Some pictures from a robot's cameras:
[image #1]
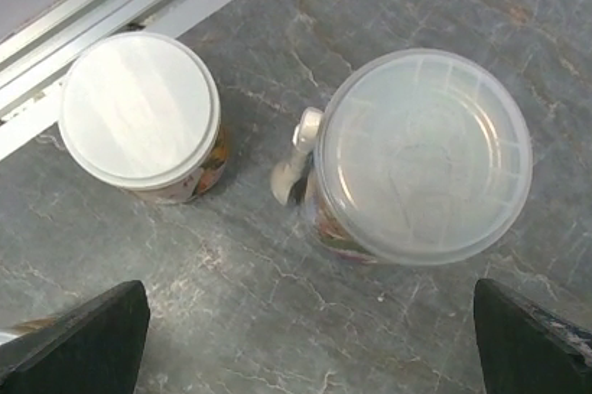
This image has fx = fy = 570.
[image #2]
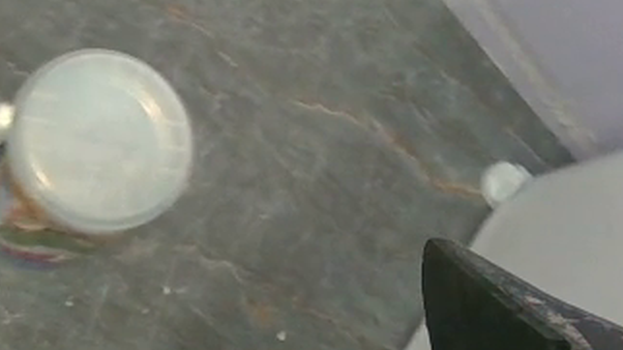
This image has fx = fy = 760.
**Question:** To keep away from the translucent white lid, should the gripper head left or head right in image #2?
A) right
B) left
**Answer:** A

